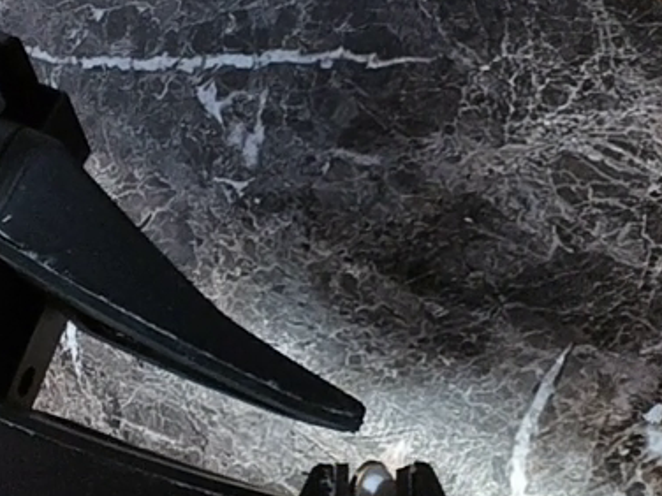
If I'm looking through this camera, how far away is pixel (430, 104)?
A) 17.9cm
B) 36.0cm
A
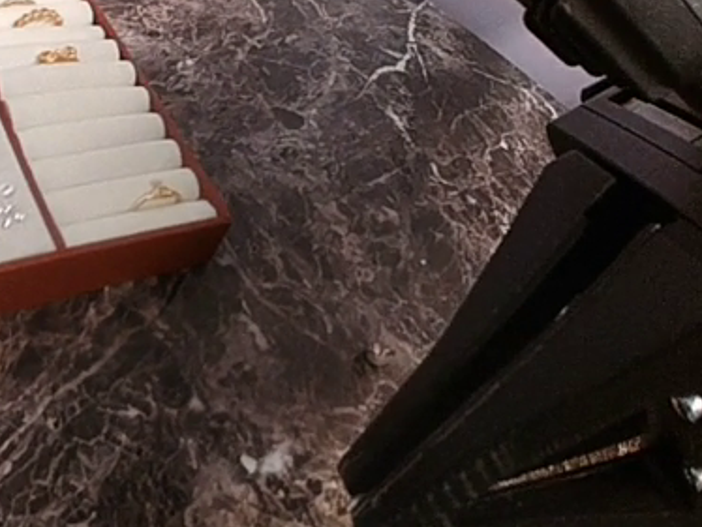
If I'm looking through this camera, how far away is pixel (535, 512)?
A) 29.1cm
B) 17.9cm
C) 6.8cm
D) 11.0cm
D
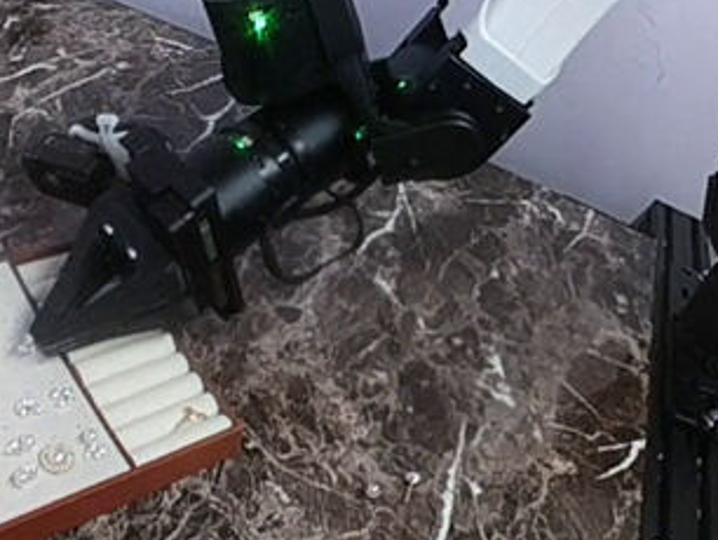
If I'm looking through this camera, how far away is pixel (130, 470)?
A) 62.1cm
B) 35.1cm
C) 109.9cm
B
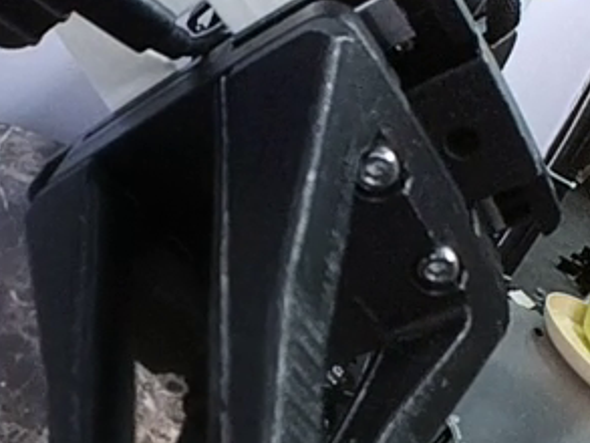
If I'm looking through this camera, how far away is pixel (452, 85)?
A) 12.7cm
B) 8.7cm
A
